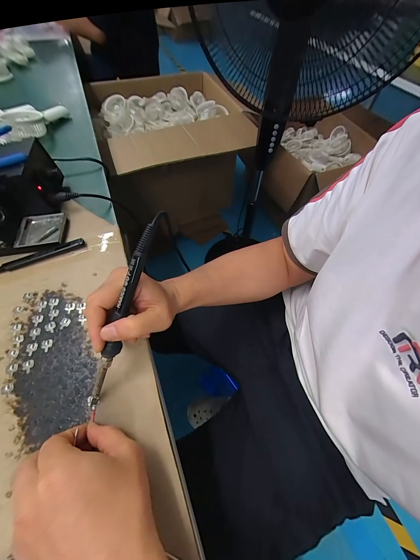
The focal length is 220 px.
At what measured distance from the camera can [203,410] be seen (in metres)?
0.733

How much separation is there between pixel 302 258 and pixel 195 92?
4.012 feet

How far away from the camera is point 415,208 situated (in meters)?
0.192

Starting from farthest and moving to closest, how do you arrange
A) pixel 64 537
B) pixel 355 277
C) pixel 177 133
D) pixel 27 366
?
pixel 177 133 > pixel 27 366 > pixel 355 277 > pixel 64 537

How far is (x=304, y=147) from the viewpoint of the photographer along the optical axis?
53.85 inches

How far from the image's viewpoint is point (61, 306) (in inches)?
12.37

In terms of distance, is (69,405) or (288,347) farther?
(288,347)

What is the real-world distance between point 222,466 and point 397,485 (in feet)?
0.750

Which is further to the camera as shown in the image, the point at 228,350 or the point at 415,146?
the point at 228,350

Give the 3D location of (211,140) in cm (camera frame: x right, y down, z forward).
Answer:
(0.6, -51.6, 82.1)

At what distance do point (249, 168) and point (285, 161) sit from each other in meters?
0.174

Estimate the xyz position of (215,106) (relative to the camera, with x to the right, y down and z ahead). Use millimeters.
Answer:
(25, -747, 955)

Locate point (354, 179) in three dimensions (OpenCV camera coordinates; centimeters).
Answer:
(16.4, -11.3, 25.0)

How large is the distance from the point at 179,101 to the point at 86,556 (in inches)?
55.24

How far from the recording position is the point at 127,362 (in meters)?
0.274

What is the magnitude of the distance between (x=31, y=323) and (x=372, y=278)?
0.422 meters

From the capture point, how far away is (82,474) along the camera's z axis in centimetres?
16.0

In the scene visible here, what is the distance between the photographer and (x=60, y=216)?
1.280ft

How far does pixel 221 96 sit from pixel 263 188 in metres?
0.456

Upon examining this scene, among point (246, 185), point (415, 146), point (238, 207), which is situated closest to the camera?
point (415, 146)

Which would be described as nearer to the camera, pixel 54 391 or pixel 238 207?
pixel 54 391

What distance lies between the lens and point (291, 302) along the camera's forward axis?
16.91 inches

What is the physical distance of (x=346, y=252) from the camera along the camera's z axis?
0.810ft
